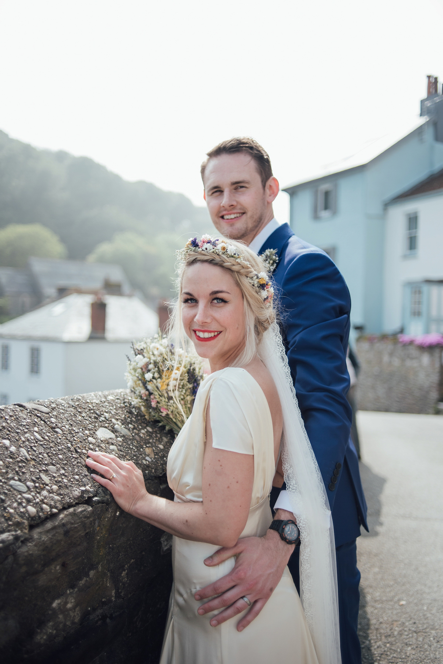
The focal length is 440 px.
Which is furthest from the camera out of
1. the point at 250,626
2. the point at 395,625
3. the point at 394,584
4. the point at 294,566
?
the point at 394,584

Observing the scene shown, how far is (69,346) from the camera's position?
22.8 metres

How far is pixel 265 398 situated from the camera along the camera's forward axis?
1.76 meters

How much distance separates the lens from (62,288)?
34.9m

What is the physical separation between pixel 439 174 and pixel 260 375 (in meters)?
21.0

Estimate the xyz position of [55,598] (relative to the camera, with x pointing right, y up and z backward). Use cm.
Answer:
(-57, -91, -152)

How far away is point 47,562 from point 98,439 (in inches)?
21.5

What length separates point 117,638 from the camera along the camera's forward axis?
5.97 ft

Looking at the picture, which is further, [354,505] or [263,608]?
[354,505]

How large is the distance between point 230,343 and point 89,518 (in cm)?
87

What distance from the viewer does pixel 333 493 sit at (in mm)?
1908

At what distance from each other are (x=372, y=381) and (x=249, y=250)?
16685 mm

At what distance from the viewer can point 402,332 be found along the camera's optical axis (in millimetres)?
18594

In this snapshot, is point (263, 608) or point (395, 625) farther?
point (395, 625)

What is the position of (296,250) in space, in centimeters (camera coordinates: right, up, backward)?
(39, 42, -229)

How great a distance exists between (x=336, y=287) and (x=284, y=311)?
274 mm

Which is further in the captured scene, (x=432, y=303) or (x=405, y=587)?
(x=432, y=303)

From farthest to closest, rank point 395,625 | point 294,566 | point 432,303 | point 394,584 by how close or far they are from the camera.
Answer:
point 432,303
point 394,584
point 395,625
point 294,566

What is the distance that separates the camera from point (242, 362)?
1891 millimetres

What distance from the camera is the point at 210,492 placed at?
5.28 ft

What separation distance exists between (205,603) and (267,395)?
0.82 meters

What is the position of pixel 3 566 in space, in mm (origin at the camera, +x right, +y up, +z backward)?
(-668, -720, -1361)

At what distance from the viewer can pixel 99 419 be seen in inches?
81.9
